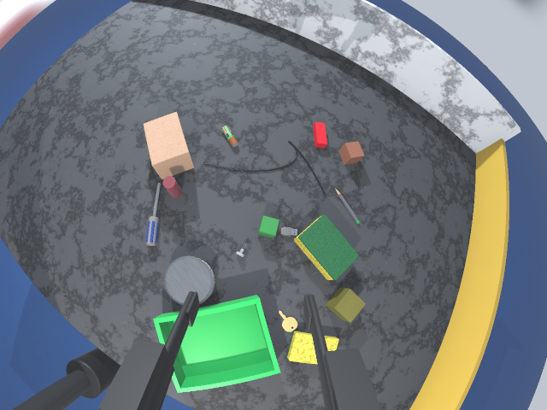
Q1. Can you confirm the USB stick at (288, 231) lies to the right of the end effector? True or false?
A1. True.

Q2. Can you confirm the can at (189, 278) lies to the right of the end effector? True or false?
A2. False.

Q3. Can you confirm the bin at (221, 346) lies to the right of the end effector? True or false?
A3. False.

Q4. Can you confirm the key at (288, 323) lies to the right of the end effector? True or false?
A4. True.

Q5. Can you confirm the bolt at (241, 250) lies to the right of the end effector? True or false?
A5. False.

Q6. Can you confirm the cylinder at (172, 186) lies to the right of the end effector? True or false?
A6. False.

